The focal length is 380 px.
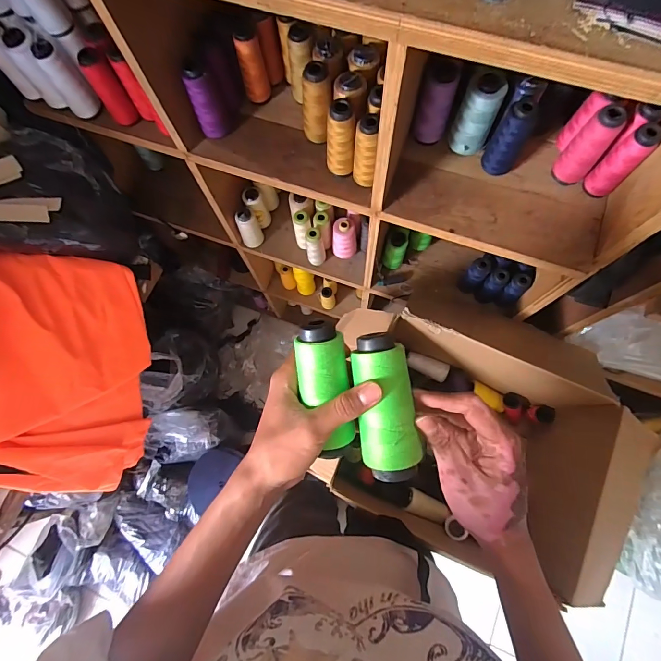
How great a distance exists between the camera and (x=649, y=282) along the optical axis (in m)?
0.58

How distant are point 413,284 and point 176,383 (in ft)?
2.22

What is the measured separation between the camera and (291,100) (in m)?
0.66

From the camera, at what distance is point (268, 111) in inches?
25.67

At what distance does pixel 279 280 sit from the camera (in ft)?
4.02

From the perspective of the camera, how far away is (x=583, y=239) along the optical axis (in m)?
0.57

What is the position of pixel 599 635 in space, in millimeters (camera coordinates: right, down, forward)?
(899, 1020, 1267)

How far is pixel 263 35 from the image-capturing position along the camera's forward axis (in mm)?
574

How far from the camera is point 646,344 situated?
2.545 ft

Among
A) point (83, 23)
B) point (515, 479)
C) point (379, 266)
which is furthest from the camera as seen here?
point (379, 266)

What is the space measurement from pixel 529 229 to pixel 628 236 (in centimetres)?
12.5

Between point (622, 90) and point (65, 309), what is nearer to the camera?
point (622, 90)

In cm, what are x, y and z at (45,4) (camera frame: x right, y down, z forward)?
(-39.6, -45.4, 52.8)

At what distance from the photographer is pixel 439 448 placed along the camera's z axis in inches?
12.10

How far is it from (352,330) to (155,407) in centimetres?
76.3

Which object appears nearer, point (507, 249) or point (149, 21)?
point (149, 21)

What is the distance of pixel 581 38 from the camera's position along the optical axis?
302 millimetres

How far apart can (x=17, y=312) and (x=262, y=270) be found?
0.61m

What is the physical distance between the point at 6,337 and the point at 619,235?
0.97 metres

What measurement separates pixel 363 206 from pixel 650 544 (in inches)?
33.43

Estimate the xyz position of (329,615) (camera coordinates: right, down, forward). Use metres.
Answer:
(-0.001, 0.248, 0.330)

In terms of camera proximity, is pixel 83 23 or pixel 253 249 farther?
pixel 253 249

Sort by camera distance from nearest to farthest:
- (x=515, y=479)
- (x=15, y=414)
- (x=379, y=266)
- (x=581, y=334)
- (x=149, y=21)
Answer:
(x=515, y=479) < (x=149, y=21) < (x=15, y=414) < (x=581, y=334) < (x=379, y=266)
